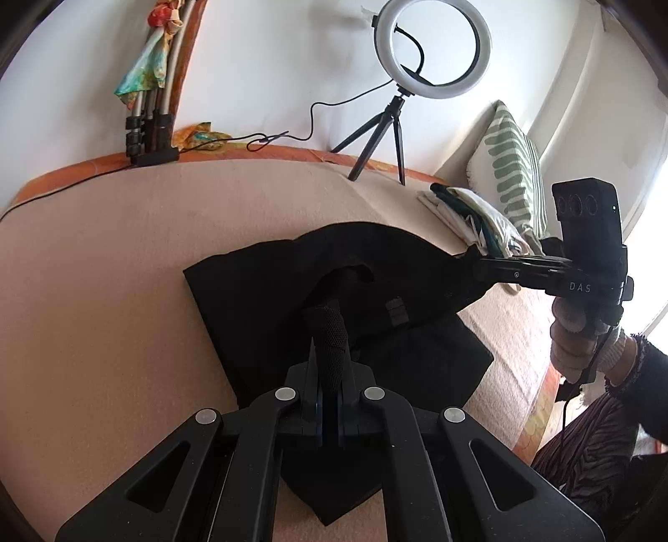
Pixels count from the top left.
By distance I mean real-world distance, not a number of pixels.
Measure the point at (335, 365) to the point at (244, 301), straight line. 11.4 cm
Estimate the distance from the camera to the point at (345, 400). 8.0 cm
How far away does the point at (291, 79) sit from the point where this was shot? 37.3 cm
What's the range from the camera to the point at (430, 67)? 44.8 cm
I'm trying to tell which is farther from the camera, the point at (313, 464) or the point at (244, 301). The point at (244, 301)
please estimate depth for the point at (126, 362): 12.3 cm
